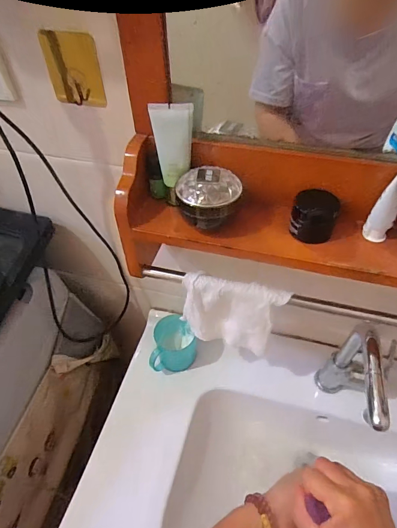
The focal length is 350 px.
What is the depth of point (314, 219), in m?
0.419
